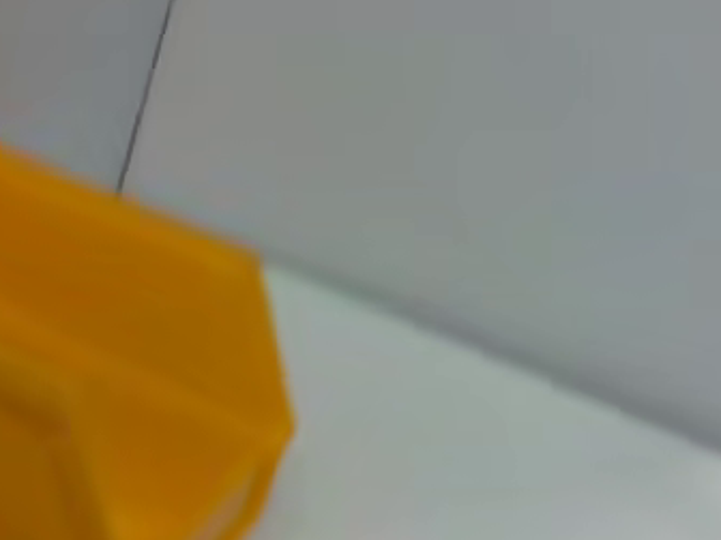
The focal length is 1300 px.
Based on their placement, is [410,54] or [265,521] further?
[410,54]

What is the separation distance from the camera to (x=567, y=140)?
0.751 meters

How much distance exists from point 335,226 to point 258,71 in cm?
10.3

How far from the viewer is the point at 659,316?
30.19 inches

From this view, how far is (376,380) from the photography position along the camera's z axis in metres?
0.767

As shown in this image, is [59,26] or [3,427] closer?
[3,427]

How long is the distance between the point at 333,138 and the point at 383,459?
8.15 inches

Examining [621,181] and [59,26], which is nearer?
[59,26]

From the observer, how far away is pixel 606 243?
2.499 ft

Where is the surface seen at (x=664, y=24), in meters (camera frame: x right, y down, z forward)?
(0.163, -0.133, 0.726)

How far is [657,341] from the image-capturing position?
2.529ft

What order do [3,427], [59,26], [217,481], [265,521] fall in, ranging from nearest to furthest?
[3,427] → [217,481] → [265,521] → [59,26]

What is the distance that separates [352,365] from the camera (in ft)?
2.549

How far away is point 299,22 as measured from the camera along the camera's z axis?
30.05 inches

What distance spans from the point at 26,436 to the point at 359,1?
44.5 centimetres

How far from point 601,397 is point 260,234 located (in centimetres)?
22.6

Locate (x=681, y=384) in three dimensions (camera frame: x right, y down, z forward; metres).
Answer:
(0.185, 0.067, 0.775)

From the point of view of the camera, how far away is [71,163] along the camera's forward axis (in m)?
0.740

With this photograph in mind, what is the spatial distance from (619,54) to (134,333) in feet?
1.171

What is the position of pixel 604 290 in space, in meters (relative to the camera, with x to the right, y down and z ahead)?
(0.140, 0.012, 0.769)

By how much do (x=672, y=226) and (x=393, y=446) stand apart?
0.206 metres

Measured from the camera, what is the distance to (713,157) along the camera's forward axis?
2.424ft

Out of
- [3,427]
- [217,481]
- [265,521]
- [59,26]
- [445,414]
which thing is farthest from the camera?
[445,414]
